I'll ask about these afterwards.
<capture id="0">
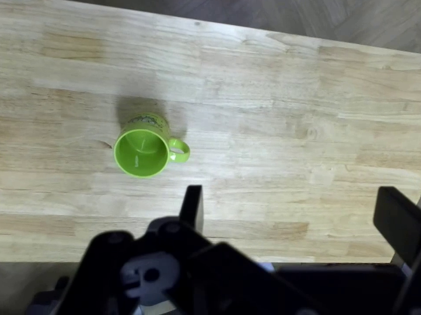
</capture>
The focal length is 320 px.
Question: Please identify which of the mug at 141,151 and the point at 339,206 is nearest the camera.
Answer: the mug at 141,151

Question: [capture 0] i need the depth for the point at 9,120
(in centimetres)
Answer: 57.0 cm

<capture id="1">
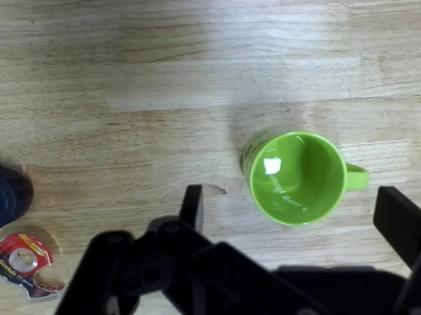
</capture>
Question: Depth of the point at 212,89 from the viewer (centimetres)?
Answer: 35.6 cm

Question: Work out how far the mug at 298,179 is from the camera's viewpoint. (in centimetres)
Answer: 35.8 cm

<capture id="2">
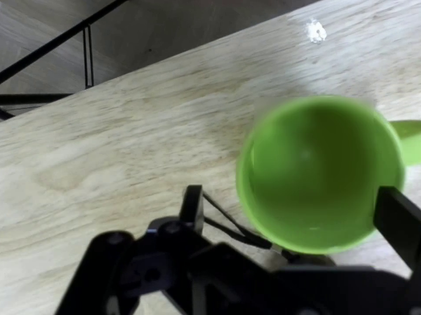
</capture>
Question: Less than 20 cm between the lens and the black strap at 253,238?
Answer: no

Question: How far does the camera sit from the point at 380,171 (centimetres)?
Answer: 17.8 cm

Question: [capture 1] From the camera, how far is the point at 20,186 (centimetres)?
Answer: 35.7 cm

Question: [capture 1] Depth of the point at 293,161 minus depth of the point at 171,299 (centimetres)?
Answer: 24.5 cm

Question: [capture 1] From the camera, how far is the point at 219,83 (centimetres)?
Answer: 35.5 cm

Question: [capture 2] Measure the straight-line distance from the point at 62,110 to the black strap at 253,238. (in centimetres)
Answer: 19.0 cm

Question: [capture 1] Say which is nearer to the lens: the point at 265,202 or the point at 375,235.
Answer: the point at 265,202

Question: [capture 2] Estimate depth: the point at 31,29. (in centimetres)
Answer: 96.8 cm

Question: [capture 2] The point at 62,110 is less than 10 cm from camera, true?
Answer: no

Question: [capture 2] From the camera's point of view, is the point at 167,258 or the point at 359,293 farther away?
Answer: the point at 167,258

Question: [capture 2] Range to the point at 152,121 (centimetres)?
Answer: 26.6 cm

